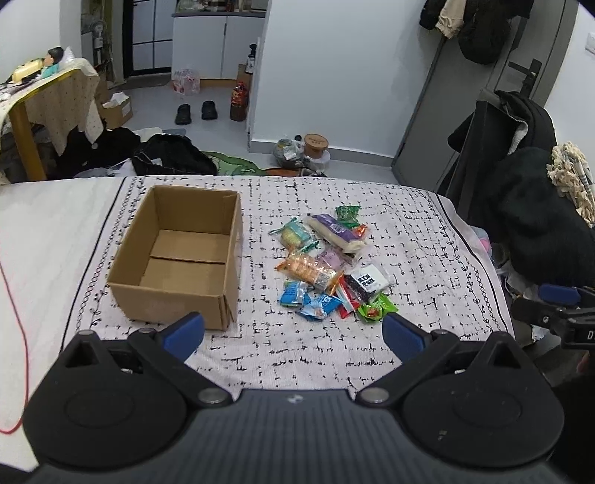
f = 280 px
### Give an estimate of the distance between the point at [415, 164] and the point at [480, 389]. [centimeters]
Roughly 165.3 centimeters in a straight line.

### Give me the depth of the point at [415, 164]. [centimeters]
Close to 146.7 centimeters.

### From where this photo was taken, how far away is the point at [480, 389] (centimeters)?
The depth is 5.2 centimeters.

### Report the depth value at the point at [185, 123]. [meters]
Its depth is about 1.649 meters.

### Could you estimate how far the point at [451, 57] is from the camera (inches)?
It's 40.0 inches away.

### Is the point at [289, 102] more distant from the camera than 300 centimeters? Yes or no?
no

